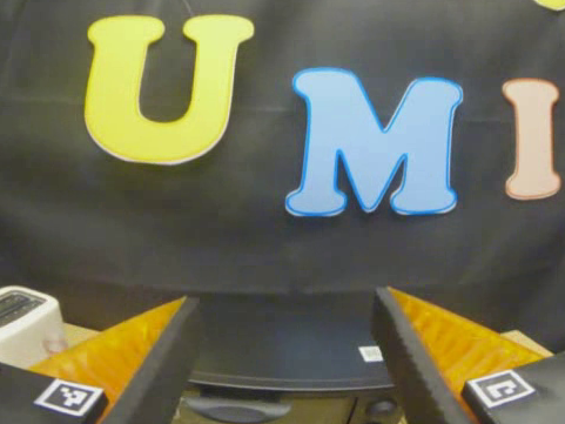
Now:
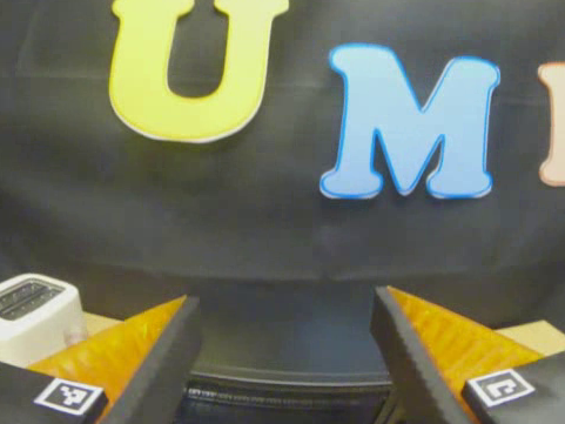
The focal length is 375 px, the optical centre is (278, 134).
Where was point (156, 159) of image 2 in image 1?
[130, 178]
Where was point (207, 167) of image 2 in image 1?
[178, 187]
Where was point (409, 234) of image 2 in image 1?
[374, 249]
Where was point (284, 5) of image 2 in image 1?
[249, 32]
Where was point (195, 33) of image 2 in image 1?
[165, 59]
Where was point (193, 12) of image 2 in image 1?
[163, 39]
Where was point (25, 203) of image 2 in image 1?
[8, 220]
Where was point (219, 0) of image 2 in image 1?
[187, 27]
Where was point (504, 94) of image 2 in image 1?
[467, 112]
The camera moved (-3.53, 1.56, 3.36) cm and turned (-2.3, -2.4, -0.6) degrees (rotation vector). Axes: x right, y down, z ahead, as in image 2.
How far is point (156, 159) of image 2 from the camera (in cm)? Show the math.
In image 1: (130, 178)
Lens distortion: too large to triangulate
Depth ≈ 66.0 cm
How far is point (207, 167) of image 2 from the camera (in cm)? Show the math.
In image 1: (178, 187)
Lens distortion: too large to triangulate
Depth ≈ 66.4 cm
